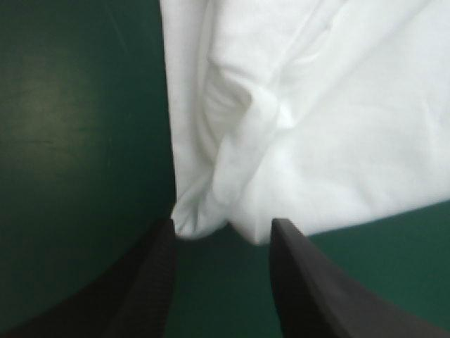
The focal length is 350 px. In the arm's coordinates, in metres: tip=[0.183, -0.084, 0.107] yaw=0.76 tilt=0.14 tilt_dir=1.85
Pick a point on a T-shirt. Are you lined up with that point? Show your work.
T-shirt: pixel (302, 105)
Spot straight below the gripper: (223, 223)
Error right in the picture ≈ 0.034 m
Error up in the picture ≈ 0.043 m
Picture right, in the arm's axes = (cos(yaw), sin(yaw)) = (cos(0.76), sin(0.76)) = (0.725, 0.689)
Picture up, in the arm's axes = (-sin(yaw), cos(yaw)) = (-0.689, 0.725)
Move = error right × picture right + error up × picture up = 0.034 × (0.725, 0.689) + 0.043 × (-0.689, 0.725) = (-0.005, 0.055) m
Target = tip + move = (0.183, -0.084) + (-0.005, 0.055) = (0.178, -0.029) m
Length of the move = √((-0.005)² + 0.055²) = 0.055 m
Lined up (within 0.02 m)? 0.055 ≥ 0.02, so no
